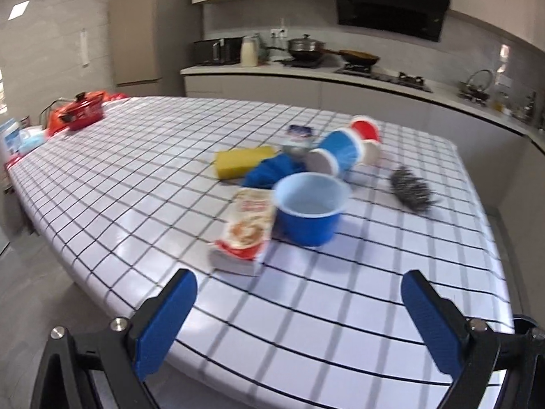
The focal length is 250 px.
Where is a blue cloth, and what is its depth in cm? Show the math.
Pixel: (273, 173)
Edge pixels: (243, 186), (294, 160)
Size in the image = sqrt((294 - 243)^2 + (186 - 160)^2) = 57 px
True size ≈ 8.2 cm
Depth = focal length * true size / size in the image = 250 * 8.2 / 57 = 36.0 cm
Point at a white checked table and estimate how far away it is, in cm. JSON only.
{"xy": [345, 315], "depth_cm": 21.2}
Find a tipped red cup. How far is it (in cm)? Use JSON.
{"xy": [366, 136], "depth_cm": 41.5}
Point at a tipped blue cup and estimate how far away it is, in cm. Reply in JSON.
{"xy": [337, 158], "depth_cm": 35.8}
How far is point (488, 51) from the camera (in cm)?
131.2
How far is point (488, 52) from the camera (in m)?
1.317
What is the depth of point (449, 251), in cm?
27.6
